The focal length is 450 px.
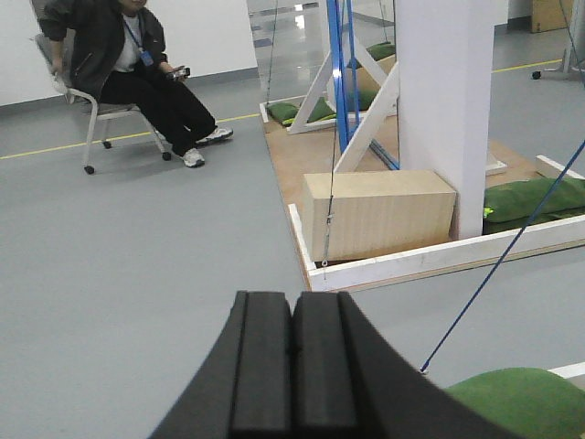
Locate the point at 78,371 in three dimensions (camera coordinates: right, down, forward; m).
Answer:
(-0.647, 0.504, 1.377)

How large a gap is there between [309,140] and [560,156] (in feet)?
4.566

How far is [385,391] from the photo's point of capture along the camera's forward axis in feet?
0.259

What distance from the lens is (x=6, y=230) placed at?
2.372 metres

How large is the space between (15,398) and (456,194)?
1493 mm

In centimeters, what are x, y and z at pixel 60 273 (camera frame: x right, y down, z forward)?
(-96.8, 28.6, 190.4)

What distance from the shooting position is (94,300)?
1.695m

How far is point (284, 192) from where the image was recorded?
2.258 meters

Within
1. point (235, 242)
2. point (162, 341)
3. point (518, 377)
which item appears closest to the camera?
point (518, 377)

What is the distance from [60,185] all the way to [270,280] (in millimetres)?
1867

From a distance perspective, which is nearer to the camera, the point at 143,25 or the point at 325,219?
the point at 325,219

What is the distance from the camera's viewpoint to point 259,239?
192.3 cm

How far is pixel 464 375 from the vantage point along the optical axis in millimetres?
1165

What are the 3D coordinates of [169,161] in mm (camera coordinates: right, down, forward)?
(-799, -291, 2952)

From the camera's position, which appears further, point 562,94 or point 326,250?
point 562,94

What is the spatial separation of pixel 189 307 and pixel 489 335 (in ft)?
3.149

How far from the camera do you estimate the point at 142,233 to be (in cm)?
211.4

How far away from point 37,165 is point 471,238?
120.10 inches

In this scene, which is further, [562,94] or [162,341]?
[562,94]

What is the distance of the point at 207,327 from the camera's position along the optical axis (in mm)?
1468

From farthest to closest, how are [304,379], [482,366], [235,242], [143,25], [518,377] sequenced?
[143,25], [235,242], [482,366], [518,377], [304,379]

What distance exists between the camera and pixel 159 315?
156.4 cm

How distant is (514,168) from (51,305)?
2046 mm
